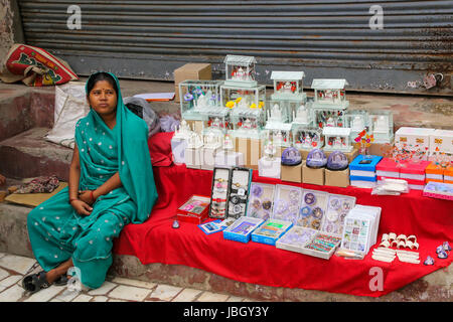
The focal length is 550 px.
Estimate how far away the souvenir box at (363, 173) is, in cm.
423.0
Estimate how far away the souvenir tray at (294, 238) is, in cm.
409.4
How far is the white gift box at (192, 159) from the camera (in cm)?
480.5
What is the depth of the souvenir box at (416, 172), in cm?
411.7
